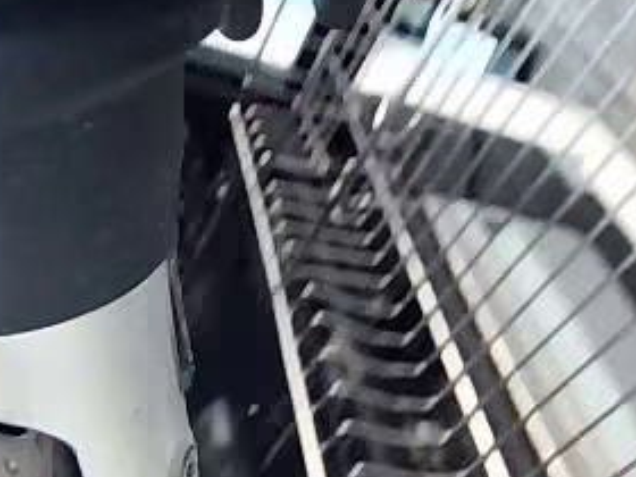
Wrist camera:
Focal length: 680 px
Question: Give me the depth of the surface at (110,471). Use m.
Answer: 0.08 m

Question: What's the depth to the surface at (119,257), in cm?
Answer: 7 cm

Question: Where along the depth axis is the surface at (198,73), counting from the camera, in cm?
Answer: 62 cm

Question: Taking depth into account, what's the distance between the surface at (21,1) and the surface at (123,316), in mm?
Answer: 34 mm

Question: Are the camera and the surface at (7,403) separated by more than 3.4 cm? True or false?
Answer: true

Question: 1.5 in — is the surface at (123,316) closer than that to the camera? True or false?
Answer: false

